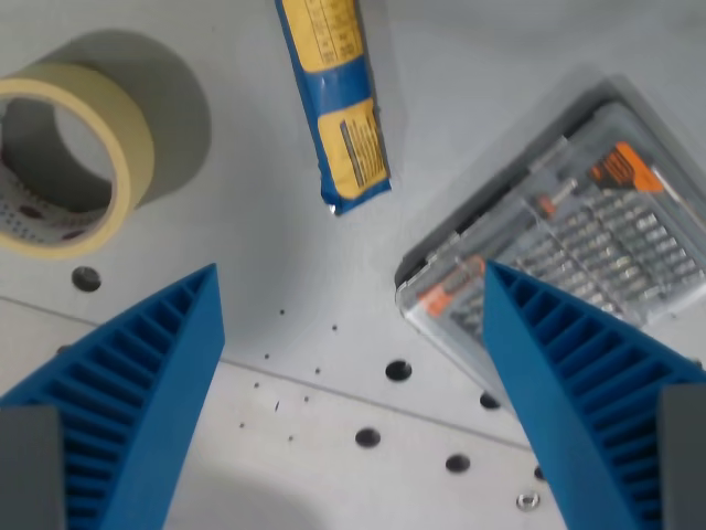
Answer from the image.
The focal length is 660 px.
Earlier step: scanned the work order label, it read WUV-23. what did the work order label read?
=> WUV-23
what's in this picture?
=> A gripper with blue fingers is over a grey surface with a roll of tape, a blue and yellow packet and a clear-lidded case of small metal bits.
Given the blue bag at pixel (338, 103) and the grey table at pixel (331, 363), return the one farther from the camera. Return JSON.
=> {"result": "grey table"}
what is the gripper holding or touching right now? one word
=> Nothing
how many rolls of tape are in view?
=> There is one roll of tape.
